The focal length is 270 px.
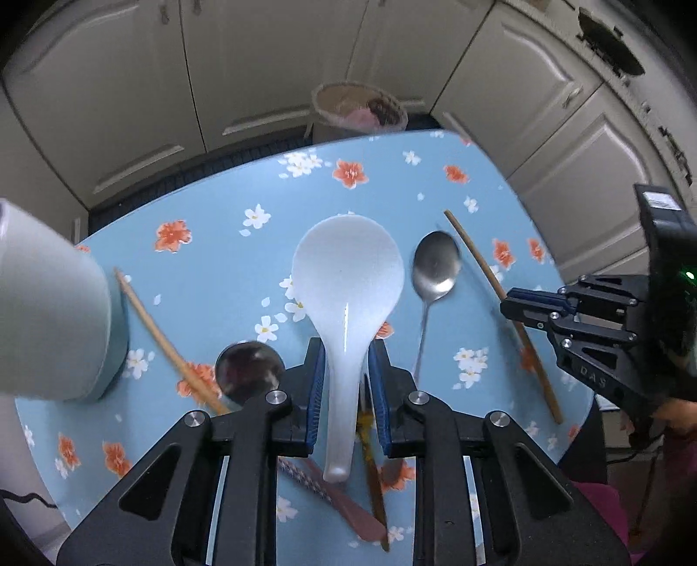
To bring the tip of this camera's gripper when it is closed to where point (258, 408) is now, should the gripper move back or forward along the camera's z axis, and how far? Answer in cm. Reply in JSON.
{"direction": "back", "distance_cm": 5.8}

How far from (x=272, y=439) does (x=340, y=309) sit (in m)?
0.069

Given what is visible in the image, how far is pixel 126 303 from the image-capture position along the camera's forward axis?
5.57 inches

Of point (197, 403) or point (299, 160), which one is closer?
point (197, 403)

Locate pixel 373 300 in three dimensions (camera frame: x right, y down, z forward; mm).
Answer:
(14, 7, 125)

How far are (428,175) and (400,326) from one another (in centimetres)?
14.8

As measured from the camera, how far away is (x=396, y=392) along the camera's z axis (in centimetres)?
8.3

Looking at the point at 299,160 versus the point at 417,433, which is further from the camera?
the point at 299,160

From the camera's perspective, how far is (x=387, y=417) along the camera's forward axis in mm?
74

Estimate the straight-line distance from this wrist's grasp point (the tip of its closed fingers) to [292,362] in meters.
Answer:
0.043

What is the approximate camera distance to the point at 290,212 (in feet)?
0.616

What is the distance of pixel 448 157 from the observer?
24.9 centimetres

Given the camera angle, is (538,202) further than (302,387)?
Yes

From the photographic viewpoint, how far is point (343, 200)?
0.200 meters

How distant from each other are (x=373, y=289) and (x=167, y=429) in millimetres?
155

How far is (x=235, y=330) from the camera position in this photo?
0.155 m

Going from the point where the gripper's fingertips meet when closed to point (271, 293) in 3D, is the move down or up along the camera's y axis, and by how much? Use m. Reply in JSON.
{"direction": "up", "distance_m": 0.030}

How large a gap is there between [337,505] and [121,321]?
0.599 feet

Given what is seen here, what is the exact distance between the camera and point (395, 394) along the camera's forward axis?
0.083m

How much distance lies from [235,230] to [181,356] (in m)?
0.093

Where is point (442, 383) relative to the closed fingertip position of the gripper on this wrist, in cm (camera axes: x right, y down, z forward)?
(6.9, 3.5, 4.2)

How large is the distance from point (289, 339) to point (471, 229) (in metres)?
0.182

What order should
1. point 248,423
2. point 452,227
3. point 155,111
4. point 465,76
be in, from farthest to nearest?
1. point 465,76
2. point 155,111
3. point 452,227
4. point 248,423

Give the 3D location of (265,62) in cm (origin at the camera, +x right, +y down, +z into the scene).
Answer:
(-20.5, -57.4, 49.3)

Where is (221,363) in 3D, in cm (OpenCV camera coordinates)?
(-6.6, 4.2, 13.0)

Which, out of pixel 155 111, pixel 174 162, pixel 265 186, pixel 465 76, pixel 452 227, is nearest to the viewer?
pixel 265 186

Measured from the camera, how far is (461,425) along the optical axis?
7.0cm
